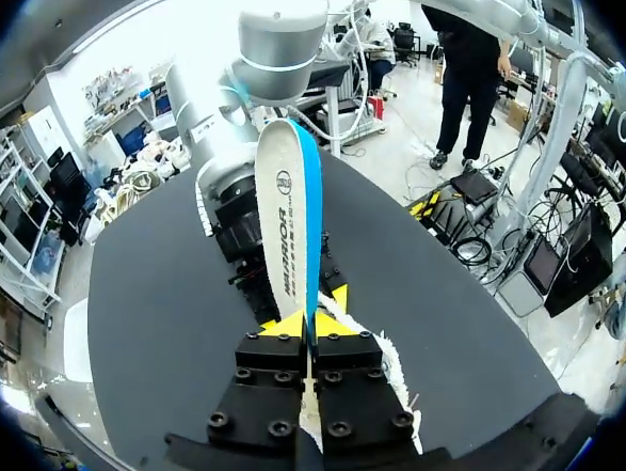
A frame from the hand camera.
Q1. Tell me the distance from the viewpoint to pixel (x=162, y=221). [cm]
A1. 42.3 cm

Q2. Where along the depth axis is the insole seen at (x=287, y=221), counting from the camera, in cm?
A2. 12.0 cm

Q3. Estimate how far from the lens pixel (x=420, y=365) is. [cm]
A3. 21.4 cm

